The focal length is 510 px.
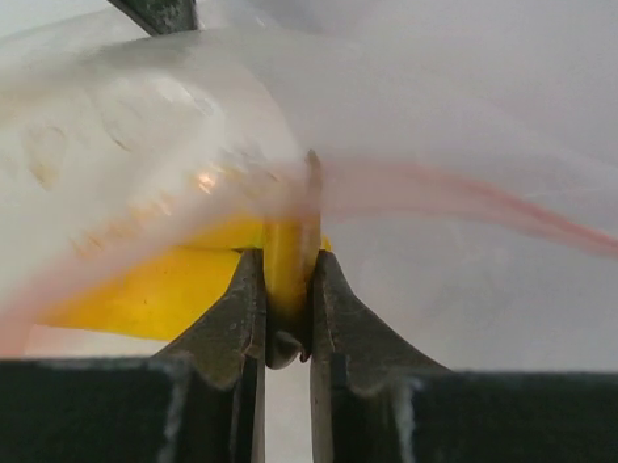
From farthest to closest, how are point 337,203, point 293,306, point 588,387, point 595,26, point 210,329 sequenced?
1. point 595,26
2. point 337,203
3. point 293,306
4. point 210,329
5. point 588,387

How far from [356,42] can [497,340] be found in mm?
191

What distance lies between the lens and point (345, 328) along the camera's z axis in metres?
0.091

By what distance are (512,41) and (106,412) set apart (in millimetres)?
345

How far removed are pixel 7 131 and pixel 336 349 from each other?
0.229 meters

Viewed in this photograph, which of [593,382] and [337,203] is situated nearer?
[593,382]

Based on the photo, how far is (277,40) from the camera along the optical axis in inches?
11.85

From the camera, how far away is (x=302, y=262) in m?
0.122

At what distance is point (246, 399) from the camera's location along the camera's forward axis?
6.3cm

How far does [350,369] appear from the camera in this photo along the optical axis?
72 millimetres

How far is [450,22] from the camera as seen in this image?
317 millimetres

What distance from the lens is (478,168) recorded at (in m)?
0.295

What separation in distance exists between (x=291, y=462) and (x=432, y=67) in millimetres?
237

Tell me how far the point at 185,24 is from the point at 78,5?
4.85 inches

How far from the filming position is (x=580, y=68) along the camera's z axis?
32.0 centimetres

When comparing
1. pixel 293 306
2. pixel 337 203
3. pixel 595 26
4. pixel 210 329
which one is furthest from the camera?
pixel 595 26

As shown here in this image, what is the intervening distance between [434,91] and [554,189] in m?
0.091

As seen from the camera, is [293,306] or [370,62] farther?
[370,62]

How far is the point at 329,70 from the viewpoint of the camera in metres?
0.300

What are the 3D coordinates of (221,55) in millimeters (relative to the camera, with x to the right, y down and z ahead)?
(-52, -104, 296)

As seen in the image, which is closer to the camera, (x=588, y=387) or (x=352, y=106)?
(x=588, y=387)

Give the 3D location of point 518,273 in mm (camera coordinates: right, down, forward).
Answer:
(119, 23, 293)

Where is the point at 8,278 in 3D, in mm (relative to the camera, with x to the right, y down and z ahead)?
(-137, 22, 231)
